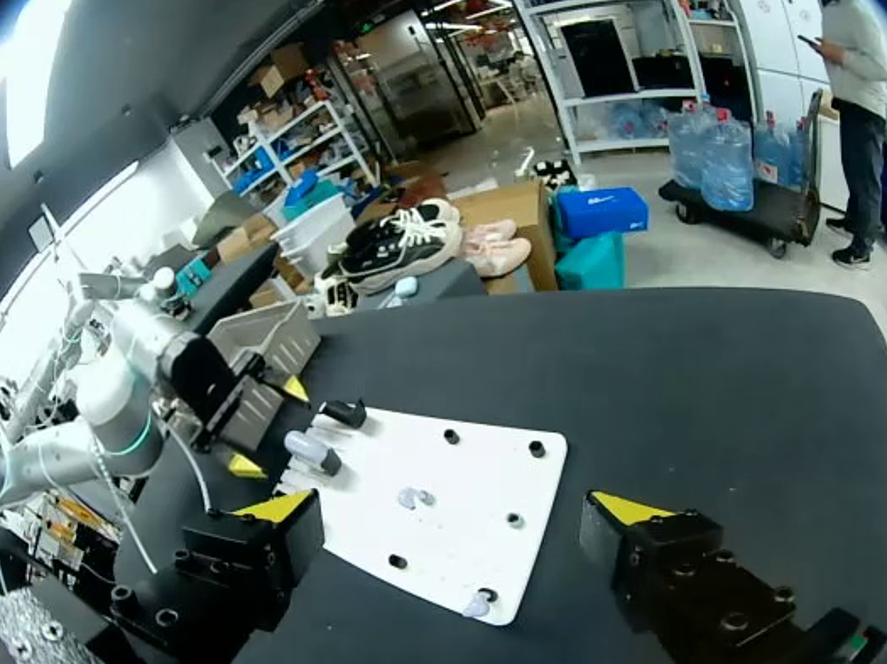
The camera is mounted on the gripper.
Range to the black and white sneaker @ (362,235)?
Around 83.7 cm.
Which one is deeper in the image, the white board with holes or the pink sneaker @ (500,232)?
The pink sneaker.
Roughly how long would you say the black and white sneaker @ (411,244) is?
Around 28.3 cm.
